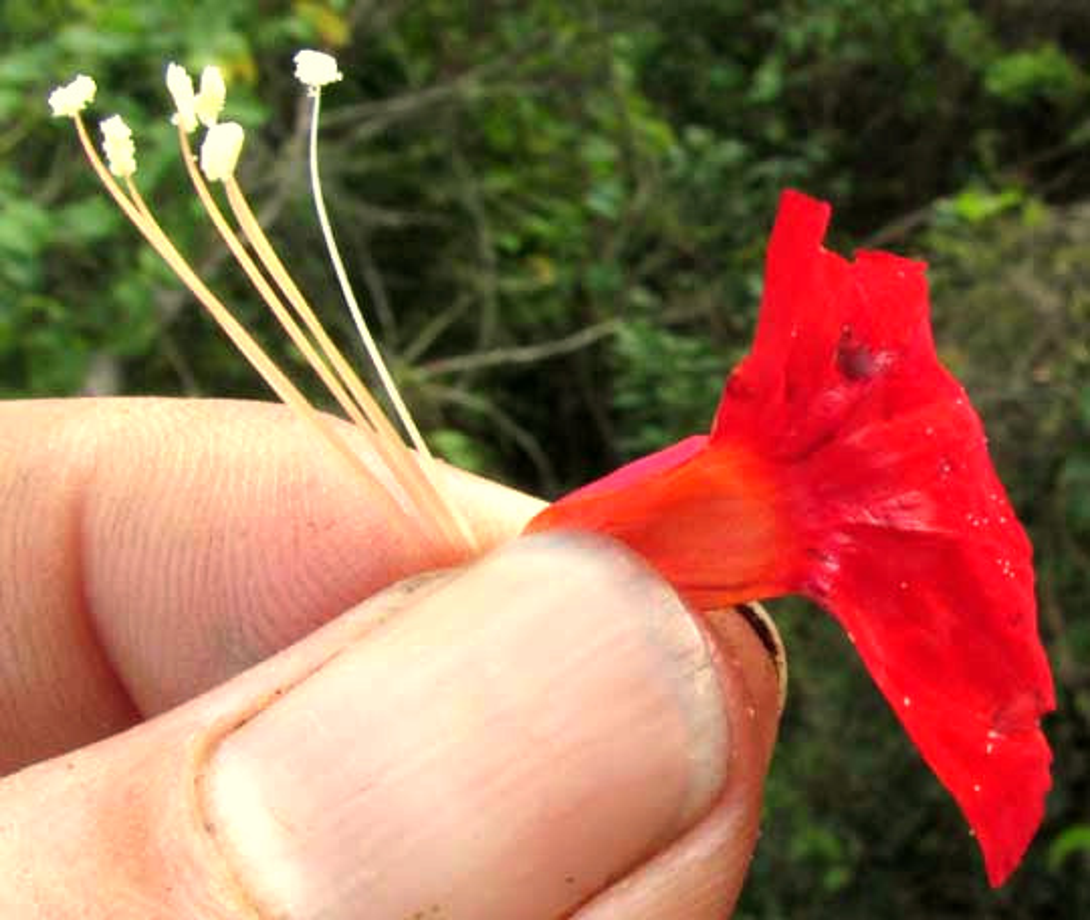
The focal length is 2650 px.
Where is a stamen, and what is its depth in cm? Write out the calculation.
Pixel: (239, 335)
Edges: (89, 77), (465, 545)
Apparent span = sqrt((465 - 89)^2 + (545 - 77)^2) = 600 px
True span: about 1.8 cm
Distance = focal length * true span / apparent span = 2650 * 1.8 / 600 = 8.0 cm
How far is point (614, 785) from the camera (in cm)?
7.5
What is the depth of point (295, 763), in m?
0.075
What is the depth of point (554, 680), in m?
0.075
